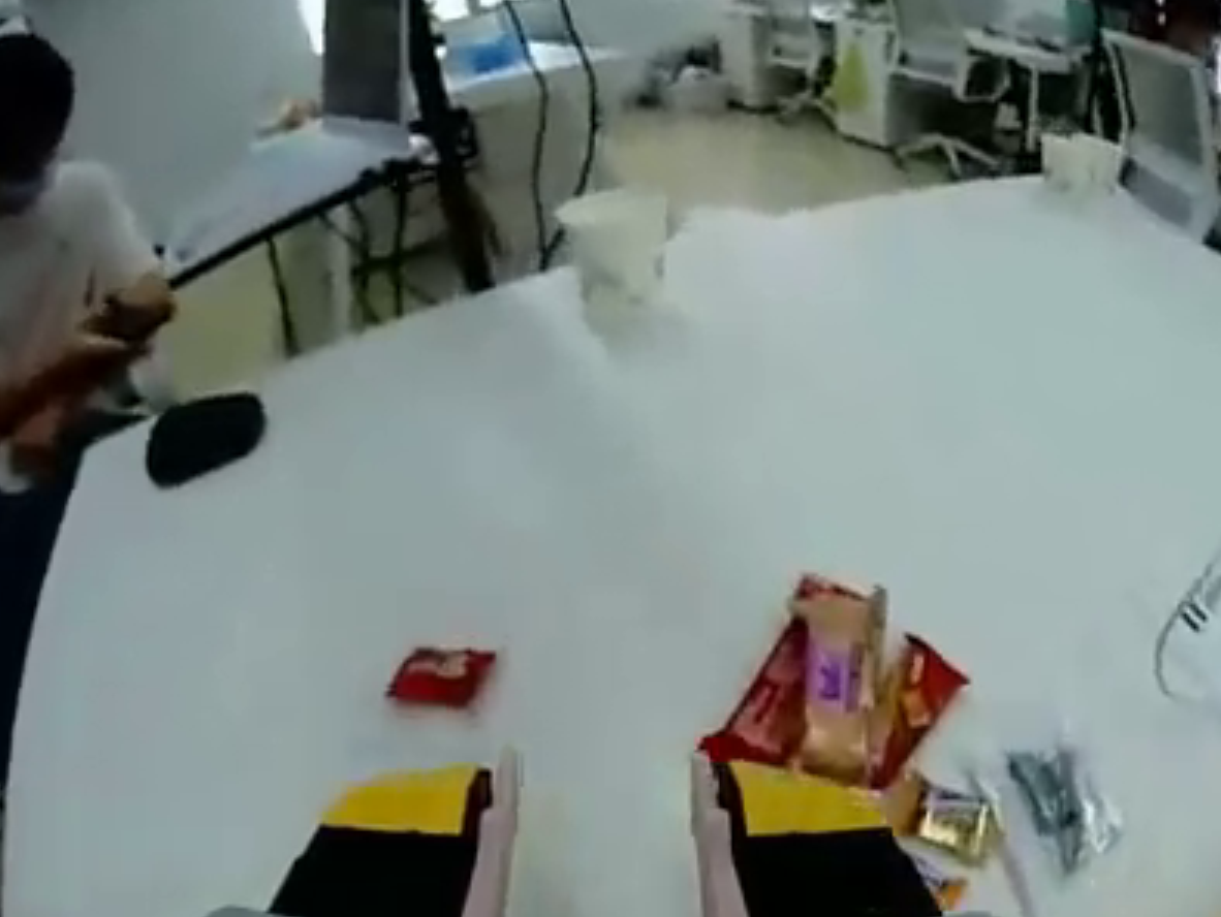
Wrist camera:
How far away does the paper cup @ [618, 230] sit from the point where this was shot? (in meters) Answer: 0.397 m
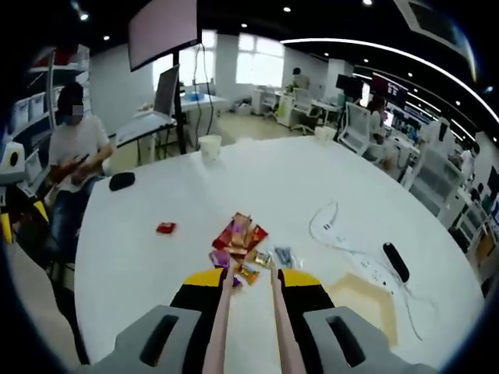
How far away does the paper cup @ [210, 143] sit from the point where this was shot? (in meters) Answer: 0.480 m
